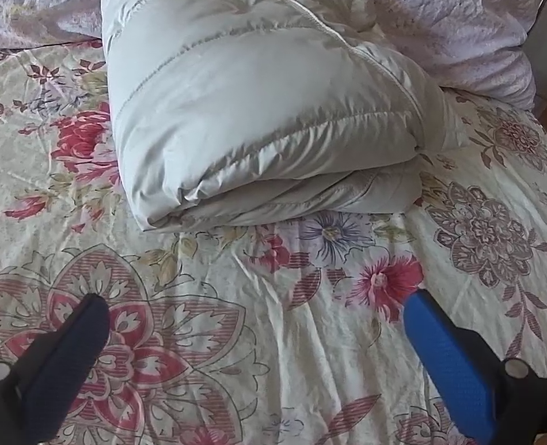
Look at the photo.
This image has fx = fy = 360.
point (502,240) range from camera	32.8 cm.
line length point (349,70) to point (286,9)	8.8 cm.
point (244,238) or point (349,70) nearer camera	Point (349,70).
